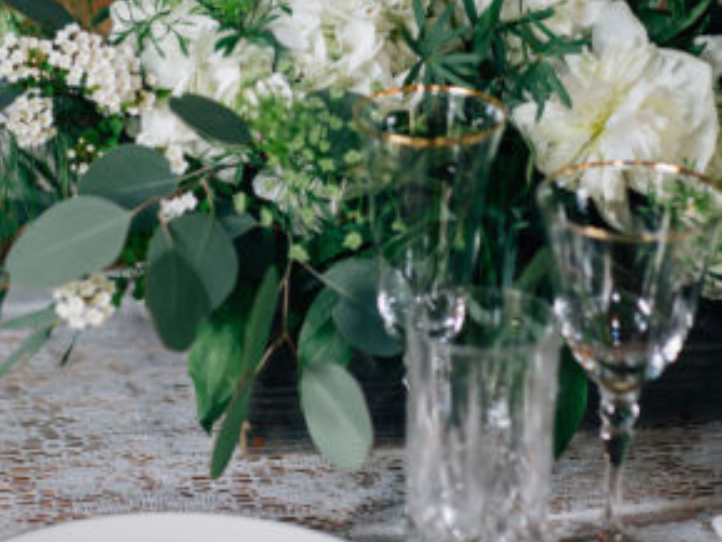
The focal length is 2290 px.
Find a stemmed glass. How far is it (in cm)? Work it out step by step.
Pixel: (425, 188)
Edge pixels: (398, 335), (438, 86)
Apparent size = sqrt((438 - 398)**2 + (335 - 86)**2) = 252 px
True size ~ 12.1 cm
Distance from the camera = focal length * true size / apparent size = 2290 * 12.1 / 252 = 110.0 cm
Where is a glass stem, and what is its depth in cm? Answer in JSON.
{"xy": [615, 458], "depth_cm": 110.8}
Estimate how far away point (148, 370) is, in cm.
129.7
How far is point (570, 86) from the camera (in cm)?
116.0
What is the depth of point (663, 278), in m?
1.05
